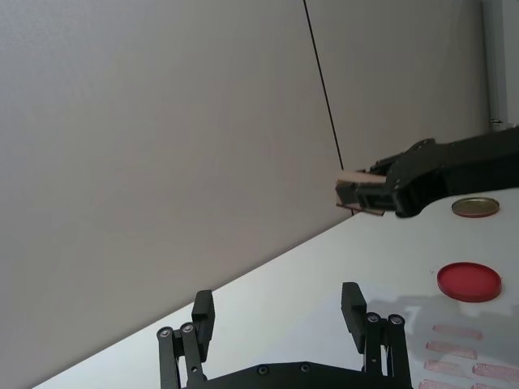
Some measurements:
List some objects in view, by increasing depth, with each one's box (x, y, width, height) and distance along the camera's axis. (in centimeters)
1. red round lid: [437, 263, 64, 39], 37.4 cm
2. gold metal lid: [452, 197, 48, 21], 53.4 cm

